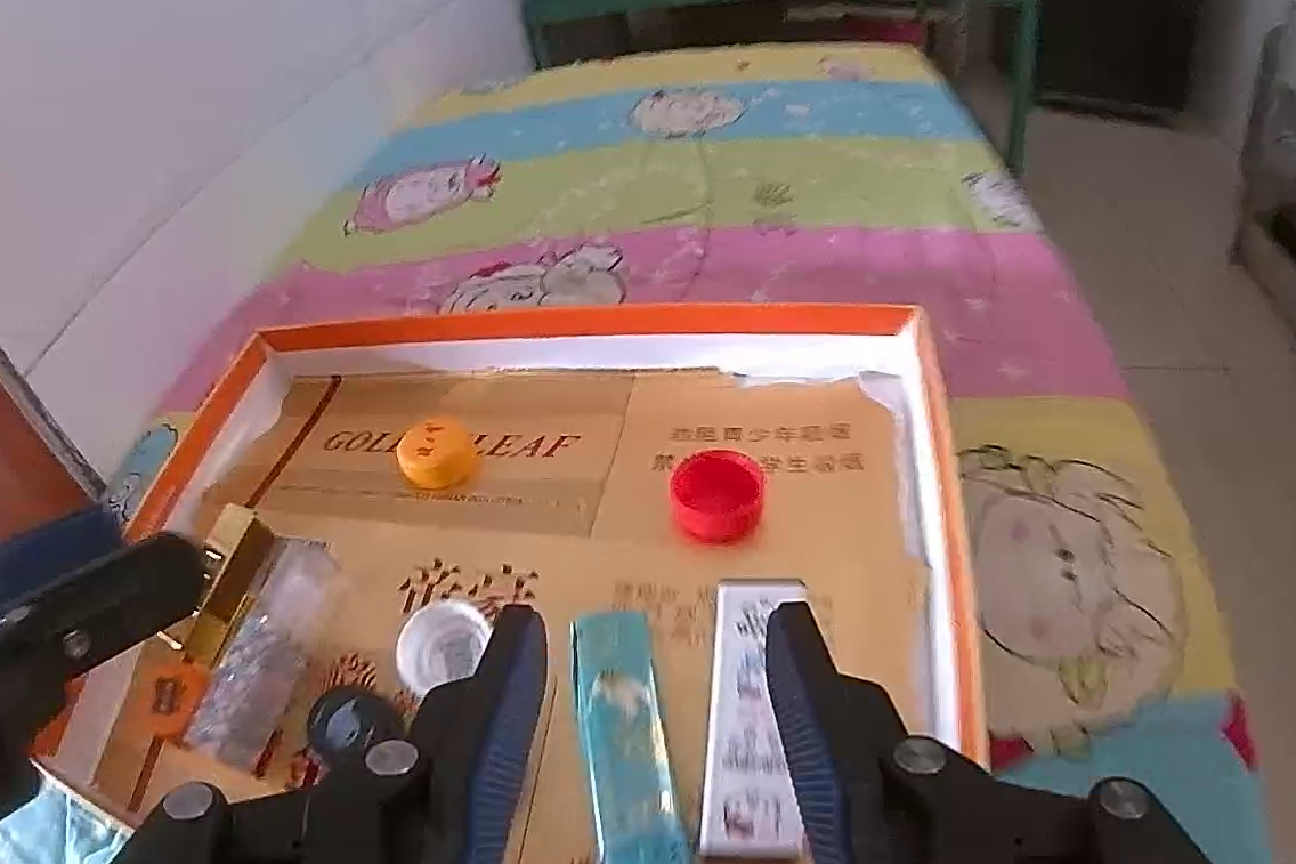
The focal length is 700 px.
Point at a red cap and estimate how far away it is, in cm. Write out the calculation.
Pixel: (718, 493)
Edges: (667, 498), (764, 498)
Span in the image = 764 − 667 = 97 px
Real span ≈ 3.1 cm
Depth = focal length × real span / span in the image = 700 × 3.1 / 97 = 22.4 cm
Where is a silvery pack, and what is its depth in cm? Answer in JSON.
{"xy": [270, 649], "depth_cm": 18.9}
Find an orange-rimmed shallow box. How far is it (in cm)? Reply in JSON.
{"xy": [944, 442], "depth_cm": 19.8}
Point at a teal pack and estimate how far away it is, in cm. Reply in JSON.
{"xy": [630, 758], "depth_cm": 16.3}
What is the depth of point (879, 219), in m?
0.348
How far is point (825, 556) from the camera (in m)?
0.208
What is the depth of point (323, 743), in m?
0.174
